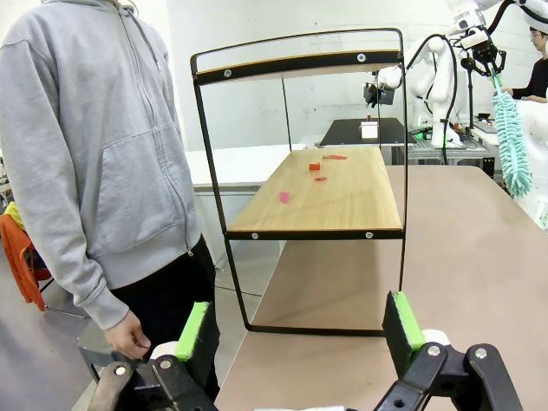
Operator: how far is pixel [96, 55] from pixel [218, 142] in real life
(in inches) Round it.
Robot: 83
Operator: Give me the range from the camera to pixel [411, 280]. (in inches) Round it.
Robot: 19
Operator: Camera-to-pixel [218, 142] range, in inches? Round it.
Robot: 100
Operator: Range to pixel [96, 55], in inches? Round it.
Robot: 17
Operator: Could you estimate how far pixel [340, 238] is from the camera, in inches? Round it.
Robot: 13
